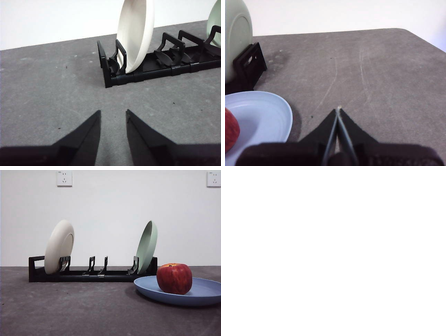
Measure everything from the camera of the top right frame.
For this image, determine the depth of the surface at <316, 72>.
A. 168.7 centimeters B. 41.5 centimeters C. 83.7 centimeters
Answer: B. 41.5 centimeters
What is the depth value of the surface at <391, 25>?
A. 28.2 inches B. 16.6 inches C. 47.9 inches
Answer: A. 28.2 inches
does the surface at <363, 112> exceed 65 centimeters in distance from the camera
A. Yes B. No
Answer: B. No
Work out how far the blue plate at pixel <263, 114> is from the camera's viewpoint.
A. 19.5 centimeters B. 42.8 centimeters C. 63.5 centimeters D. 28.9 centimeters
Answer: D. 28.9 centimeters
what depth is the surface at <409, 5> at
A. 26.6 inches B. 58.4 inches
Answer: A. 26.6 inches
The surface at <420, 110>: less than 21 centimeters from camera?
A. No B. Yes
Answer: A. No
